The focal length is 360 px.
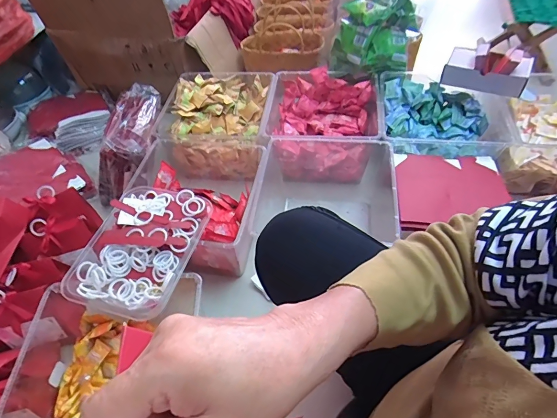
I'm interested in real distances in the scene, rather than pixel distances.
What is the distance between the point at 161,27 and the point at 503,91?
96.0cm

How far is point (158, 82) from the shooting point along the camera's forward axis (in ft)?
4.015

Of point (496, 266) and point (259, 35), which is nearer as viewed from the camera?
point (496, 266)

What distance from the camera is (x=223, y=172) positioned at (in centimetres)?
105.8

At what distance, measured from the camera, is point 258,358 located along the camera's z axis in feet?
0.598

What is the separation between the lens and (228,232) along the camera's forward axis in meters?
0.830

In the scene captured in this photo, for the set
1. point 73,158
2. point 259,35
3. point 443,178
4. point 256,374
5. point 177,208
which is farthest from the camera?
point 259,35

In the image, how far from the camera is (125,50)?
115.0cm

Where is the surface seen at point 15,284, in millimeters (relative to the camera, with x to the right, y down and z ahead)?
(-562, 162, 759)

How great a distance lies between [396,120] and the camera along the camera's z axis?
3.299ft

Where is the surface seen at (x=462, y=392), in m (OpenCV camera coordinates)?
(0.128, 0.128, 0.247)

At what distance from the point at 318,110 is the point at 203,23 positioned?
19.08 inches

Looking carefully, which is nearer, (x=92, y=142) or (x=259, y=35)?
(x=92, y=142)

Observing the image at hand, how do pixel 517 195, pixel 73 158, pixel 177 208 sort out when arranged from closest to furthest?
pixel 177 208, pixel 517 195, pixel 73 158

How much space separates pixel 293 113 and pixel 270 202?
0.978 feet

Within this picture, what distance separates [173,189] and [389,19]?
2.565ft

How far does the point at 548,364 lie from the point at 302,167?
0.844m

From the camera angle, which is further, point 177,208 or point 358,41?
point 358,41

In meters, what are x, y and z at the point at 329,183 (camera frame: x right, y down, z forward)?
(0.150, -0.074, 1.044)

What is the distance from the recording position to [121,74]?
1236mm

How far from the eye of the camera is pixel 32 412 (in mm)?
666

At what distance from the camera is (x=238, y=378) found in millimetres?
171

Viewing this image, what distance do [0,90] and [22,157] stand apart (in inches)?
16.44
